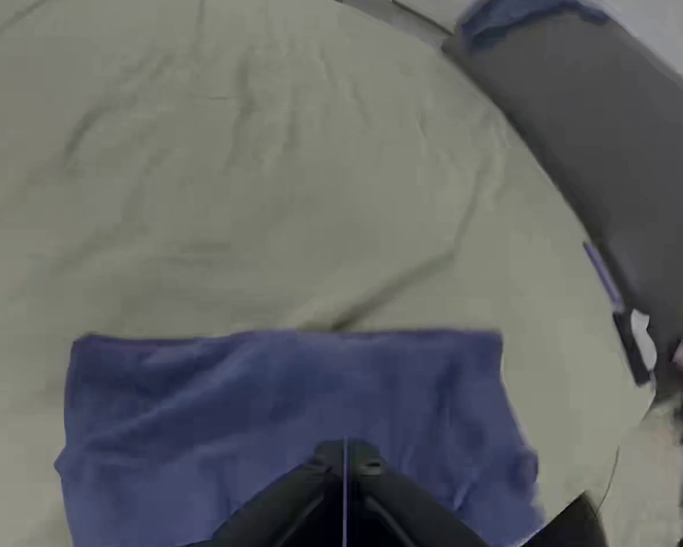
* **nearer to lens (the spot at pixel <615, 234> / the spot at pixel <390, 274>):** spot at pixel <390, 274>
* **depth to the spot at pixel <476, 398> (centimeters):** 25
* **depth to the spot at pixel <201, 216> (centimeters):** 24
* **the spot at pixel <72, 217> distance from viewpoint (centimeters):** 20
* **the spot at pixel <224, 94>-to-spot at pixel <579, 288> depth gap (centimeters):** 11
